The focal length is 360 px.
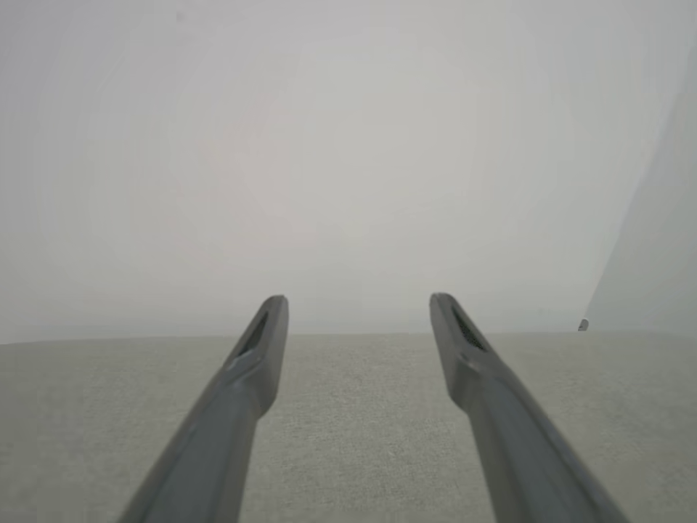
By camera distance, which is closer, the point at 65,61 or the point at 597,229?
the point at 65,61

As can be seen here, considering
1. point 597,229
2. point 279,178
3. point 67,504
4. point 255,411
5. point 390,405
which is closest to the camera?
point 255,411

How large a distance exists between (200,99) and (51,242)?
0.872 ft

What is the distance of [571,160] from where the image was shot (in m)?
0.57

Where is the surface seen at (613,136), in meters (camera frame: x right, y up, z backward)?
(0.450, 0.212, -0.569)

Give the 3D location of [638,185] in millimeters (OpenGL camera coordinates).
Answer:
(542, 142, -627)

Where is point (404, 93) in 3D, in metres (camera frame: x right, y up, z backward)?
(0.074, 0.227, -0.466)

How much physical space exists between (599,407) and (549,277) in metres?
0.36

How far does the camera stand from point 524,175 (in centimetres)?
56.4

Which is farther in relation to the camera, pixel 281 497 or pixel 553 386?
pixel 553 386

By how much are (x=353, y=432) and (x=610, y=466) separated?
21.6cm

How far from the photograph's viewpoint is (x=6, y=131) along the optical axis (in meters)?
0.39

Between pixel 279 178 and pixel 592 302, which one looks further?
pixel 592 302

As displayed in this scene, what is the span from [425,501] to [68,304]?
507 millimetres

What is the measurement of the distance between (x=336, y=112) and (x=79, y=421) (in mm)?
419

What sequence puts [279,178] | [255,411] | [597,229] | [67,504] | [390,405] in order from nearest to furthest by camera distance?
[255,411] < [67,504] < [390,405] < [279,178] < [597,229]

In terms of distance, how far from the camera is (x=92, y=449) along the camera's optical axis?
0.27m

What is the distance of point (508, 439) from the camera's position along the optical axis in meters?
0.07

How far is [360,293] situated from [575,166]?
1.386 feet

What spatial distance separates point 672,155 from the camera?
599 mm

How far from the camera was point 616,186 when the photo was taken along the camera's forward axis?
618 millimetres

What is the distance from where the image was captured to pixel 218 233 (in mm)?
495

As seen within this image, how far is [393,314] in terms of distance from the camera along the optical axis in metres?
0.61
